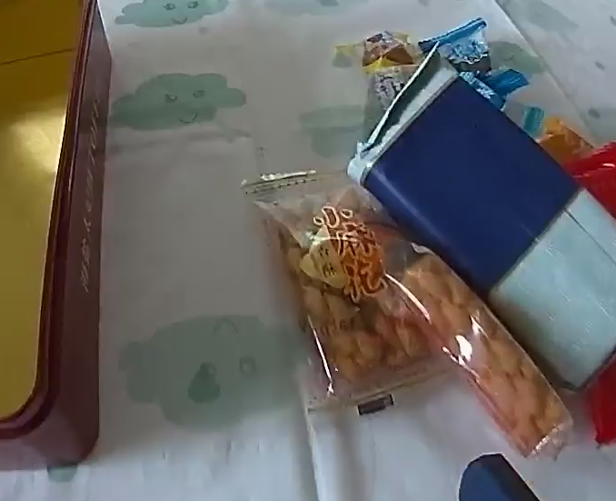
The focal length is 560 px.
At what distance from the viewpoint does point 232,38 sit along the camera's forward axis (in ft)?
0.98

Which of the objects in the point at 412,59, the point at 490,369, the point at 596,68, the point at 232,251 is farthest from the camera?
the point at 596,68

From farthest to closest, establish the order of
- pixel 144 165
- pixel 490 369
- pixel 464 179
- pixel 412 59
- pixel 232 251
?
pixel 412 59, pixel 144 165, pixel 232 251, pixel 464 179, pixel 490 369

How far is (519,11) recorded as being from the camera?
340 mm

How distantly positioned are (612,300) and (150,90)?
0.760 ft

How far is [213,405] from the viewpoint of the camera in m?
0.19

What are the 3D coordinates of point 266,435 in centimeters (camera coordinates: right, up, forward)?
(-1.3, -6.2, 18.1)

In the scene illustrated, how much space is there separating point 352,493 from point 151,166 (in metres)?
0.16

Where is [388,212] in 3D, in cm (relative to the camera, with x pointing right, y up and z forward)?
(2.9, 1.4, 19.7)

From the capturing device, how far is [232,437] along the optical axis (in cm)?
18.0

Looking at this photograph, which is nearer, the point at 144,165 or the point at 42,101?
the point at 144,165

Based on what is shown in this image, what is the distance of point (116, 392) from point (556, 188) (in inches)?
6.65

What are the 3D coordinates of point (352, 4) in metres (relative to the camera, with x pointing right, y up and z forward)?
(0.031, 0.154, 0.326)

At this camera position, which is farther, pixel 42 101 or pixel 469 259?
pixel 42 101

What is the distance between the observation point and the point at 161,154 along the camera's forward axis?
9.75 inches

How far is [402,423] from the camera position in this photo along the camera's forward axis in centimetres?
18.6

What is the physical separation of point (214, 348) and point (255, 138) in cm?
10.5

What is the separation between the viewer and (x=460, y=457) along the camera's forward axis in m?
0.18

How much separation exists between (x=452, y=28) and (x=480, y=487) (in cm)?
28.9

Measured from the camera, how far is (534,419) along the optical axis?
15.4 centimetres

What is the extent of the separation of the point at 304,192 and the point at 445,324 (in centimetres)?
9.4

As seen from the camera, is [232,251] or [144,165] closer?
[232,251]

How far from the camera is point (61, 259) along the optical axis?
161 mm
